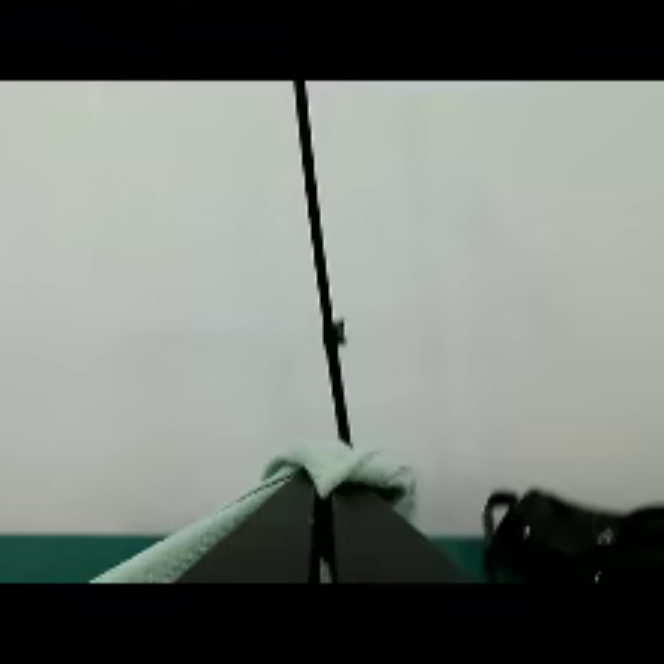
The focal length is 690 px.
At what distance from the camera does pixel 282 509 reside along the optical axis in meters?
0.132

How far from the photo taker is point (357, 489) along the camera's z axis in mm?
143

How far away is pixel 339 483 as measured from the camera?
14.8 centimetres

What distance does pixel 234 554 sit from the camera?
0.112 meters

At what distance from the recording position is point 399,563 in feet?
0.358

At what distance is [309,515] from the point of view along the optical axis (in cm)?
13.1
